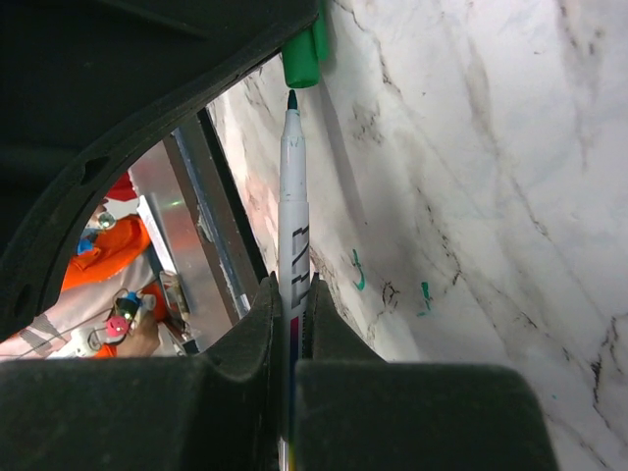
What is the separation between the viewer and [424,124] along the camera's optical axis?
0.101 meters

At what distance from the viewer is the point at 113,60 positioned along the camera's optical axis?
0.300ft

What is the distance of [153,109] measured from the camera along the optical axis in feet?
0.300

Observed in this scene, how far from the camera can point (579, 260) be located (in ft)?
0.258

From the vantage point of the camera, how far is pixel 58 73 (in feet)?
0.284

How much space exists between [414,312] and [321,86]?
0.084 m

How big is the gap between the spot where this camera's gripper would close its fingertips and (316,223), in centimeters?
3.5

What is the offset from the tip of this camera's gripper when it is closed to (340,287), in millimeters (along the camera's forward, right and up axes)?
(24, 16, -3)

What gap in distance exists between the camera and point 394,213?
0.123 metres

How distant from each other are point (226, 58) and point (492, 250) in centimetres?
8.5

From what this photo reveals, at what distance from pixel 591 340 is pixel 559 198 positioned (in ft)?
0.104

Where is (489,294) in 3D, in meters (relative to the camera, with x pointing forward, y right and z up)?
(0.102, 0.046, -0.015)

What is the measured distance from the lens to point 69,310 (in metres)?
0.974

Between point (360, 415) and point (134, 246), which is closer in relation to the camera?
point (360, 415)

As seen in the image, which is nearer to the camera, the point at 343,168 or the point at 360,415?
the point at 360,415

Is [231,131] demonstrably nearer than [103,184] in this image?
No

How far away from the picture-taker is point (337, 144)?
5.42 inches

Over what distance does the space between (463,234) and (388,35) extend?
56 millimetres

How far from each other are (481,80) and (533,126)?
0.60 inches

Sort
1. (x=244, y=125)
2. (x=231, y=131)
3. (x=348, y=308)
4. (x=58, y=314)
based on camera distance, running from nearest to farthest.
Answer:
(x=348, y=308)
(x=244, y=125)
(x=231, y=131)
(x=58, y=314)

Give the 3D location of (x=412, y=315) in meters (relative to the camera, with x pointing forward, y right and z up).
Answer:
(0.134, 0.033, -0.027)

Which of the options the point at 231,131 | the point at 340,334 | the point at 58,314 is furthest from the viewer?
the point at 58,314

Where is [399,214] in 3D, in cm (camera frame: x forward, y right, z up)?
(12.2, 2.6, 0.7)

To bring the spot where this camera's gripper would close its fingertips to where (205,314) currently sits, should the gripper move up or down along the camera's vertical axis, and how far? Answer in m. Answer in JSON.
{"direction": "down", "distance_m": 0.086}

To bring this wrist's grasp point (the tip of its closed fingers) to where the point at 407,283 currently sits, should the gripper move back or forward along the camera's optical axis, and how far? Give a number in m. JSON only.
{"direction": "back", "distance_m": 0.019}

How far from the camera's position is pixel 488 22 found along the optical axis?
78 mm

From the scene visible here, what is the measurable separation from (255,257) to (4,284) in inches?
8.30
